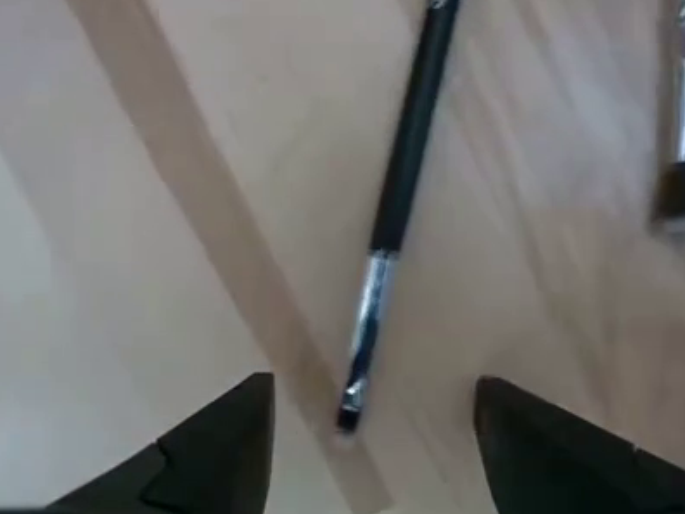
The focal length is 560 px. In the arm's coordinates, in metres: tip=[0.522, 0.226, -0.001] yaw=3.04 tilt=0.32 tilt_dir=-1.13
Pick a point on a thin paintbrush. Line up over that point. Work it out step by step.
Thin paintbrush: at (398, 196)
Spot straight below the gripper: (381, 392)
Gap right in the image ~ 0.003 m
Gap up in the image ~ 0.039 m
Image right, in the arm's axes = (cos(yaw), sin(yaw)) = (cos(3.04), sin(3.04)) = (-0.995, 0.101)
Image up, in the arm's axes = (-sin(yaw), cos(yaw)) = (-0.101, -0.995)
Move = gap right * image right + gap up * image up = 0.003 * (-0.995, 0.101) + 0.039 * (-0.101, -0.995) = (-0.007, -0.039) m
Goal = tip + move = (0.522, 0.226) + (-0.007, -0.039) = (0.515, 0.187) m
Length of the move = sqrt((-0.007)**2 + (-0.039)**2) = 0.040 m
Lined up already (within 0.02 m)? 0.040 >= 0.02, so no
